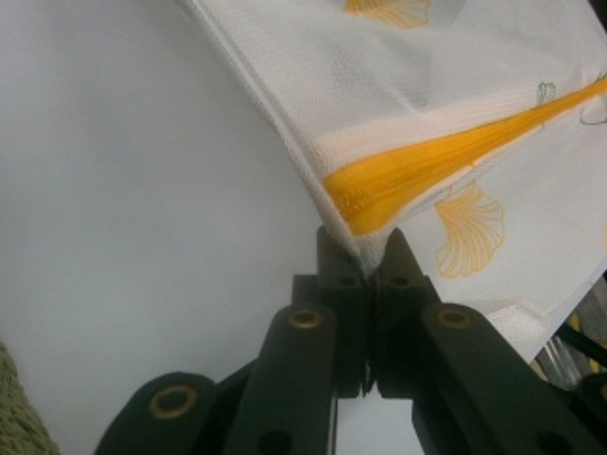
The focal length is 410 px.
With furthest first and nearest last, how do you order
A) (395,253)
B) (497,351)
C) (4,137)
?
(4,137), (395,253), (497,351)

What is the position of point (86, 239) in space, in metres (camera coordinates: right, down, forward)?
(-0.081, 0.005, 0.155)

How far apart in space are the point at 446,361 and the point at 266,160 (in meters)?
0.149

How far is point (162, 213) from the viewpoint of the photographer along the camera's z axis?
169 millimetres

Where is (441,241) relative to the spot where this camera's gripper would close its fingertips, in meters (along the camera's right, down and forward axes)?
(0.058, 0.000, 0.098)

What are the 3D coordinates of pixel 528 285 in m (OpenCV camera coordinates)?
(0.138, 0.036, 0.247)

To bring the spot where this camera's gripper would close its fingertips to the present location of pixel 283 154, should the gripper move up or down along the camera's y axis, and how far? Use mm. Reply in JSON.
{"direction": "up", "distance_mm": 43}

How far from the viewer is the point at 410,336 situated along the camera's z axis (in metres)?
0.077

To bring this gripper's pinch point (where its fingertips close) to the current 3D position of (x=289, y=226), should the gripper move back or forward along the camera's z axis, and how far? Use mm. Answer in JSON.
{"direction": "forward", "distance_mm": 80}

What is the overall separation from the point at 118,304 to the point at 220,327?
40 millimetres

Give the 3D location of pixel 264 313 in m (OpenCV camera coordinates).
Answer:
(-0.017, 0.038, 0.180)

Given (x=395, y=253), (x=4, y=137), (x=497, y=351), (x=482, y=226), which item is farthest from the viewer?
(x=482, y=226)

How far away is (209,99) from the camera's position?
0.187 m

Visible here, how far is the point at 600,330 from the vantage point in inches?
59.05

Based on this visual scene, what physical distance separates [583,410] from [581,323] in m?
1.729

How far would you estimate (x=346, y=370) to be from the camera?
79 mm

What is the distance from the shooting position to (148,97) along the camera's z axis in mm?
175

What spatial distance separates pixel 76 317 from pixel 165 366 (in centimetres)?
3.7

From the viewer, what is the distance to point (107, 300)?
0.506ft

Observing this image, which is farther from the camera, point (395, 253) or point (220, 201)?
point (220, 201)

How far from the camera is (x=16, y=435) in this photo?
11.9 cm

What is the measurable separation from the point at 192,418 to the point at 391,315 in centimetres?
4.0

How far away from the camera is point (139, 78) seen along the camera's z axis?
175 mm

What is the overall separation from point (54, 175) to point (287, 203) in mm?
94

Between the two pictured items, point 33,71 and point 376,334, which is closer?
point 376,334

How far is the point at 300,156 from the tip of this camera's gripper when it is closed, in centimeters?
3.4

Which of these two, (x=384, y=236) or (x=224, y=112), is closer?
(x=384, y=236)
